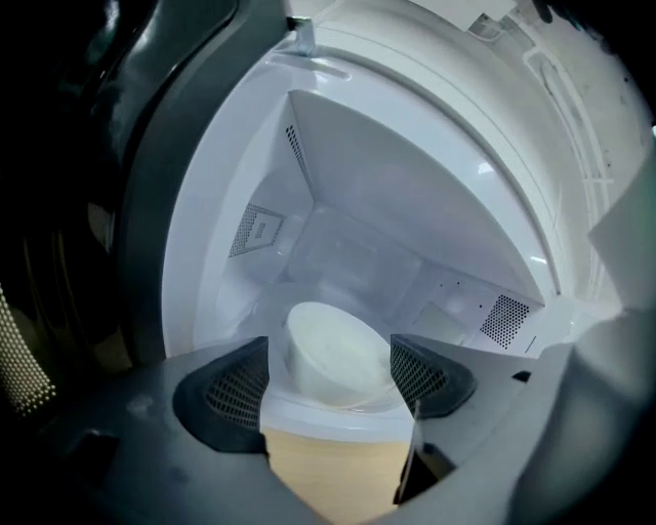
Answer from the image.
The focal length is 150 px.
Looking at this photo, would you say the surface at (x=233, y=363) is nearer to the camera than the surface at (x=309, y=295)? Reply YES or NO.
YES
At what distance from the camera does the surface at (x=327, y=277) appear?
About 32.0 cm
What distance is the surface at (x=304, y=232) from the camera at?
About 29.7 cm
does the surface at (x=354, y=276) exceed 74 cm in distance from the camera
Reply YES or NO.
NO
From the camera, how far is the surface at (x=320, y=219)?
About 29.6 cm
